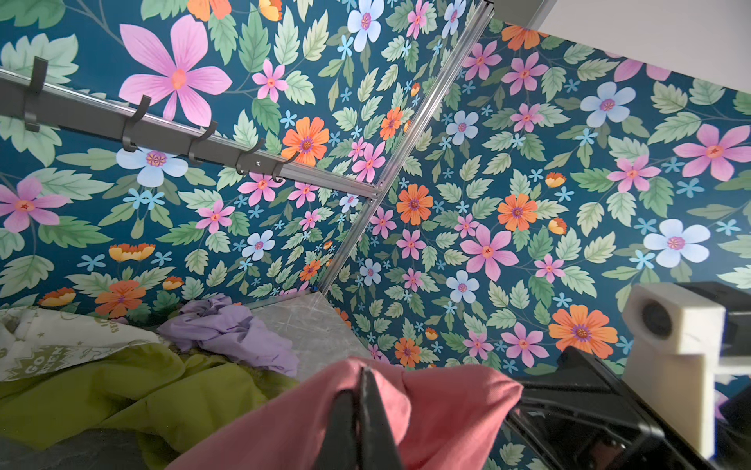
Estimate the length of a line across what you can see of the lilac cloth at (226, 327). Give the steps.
Physical span ~ 24.2 cm
Edge pixels: (176, 316), (291, 343)
Span in pixels = sqrt((291 - 176)**2 + (343 - 316)**2) = 118 px
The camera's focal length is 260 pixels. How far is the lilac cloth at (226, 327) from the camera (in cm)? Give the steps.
Distance = focal length * physical span / span in pixels = 260 * 24.2 / 118 = 53.3 cm
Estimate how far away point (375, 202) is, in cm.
87.1
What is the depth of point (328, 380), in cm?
8.8
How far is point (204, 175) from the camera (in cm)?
46.3
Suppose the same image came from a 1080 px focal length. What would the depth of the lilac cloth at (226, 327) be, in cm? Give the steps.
Distance = focal length * physical span / span in pixels = 1080 * 24.2 / 118 = 221.5 cm
